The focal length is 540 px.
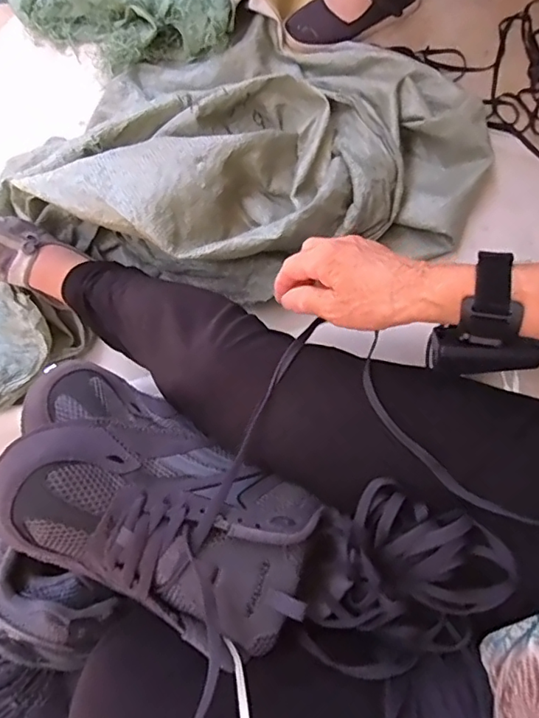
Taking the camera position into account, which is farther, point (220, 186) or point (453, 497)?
point (220, 186)

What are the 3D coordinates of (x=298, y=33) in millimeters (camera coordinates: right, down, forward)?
(48, -542, 839)

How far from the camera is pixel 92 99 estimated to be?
86.2cm

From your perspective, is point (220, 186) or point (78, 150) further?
point (78, 150)

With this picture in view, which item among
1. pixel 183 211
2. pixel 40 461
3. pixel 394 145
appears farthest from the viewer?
pixel 394 145

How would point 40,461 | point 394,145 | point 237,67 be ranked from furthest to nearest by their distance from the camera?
point 237,67 → point 394,145 → point 40,461

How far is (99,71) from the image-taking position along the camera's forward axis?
85.0 centimetres

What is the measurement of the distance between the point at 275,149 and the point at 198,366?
1.367 ft

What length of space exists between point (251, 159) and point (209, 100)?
0.131 m

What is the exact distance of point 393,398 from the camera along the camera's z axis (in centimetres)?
38.0

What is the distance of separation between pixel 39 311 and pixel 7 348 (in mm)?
83

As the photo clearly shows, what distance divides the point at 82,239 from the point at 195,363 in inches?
17.13

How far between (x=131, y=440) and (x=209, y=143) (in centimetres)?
42.3

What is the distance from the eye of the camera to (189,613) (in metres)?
0.362

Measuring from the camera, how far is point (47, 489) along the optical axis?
0.338 metres

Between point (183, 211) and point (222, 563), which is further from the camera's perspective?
point (183, 211)

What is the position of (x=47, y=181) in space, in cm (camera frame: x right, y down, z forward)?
(-28.5, -22.8, 66.3)

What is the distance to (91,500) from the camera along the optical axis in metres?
0.348

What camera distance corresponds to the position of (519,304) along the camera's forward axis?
0.326m

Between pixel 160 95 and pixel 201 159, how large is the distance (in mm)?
256

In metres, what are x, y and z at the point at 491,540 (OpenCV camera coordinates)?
(0.140, 0.113, 0.356)

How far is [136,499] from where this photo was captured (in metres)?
0.357

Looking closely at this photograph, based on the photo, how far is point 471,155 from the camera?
2.455 ft
